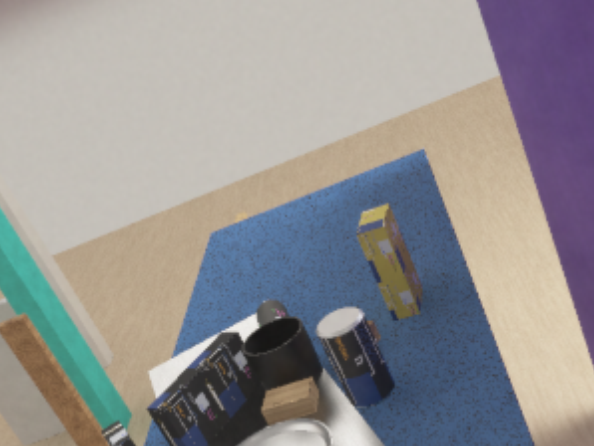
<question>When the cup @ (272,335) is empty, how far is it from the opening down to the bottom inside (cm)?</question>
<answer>7.3</answer>
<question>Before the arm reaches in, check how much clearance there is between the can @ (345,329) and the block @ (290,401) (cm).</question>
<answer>5.0</answer>
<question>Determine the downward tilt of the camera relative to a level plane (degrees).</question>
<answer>19</answer>
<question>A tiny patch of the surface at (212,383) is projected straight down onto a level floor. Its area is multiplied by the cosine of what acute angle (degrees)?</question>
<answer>90</answer>
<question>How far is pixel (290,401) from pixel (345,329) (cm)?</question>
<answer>15.6</answer>
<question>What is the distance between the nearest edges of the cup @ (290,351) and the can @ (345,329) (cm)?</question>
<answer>8.1</answer>
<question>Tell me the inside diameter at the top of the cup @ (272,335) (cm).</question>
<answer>8.9</answer>
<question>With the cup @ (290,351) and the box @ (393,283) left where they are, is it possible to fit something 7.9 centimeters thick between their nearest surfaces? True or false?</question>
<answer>True.</answer>
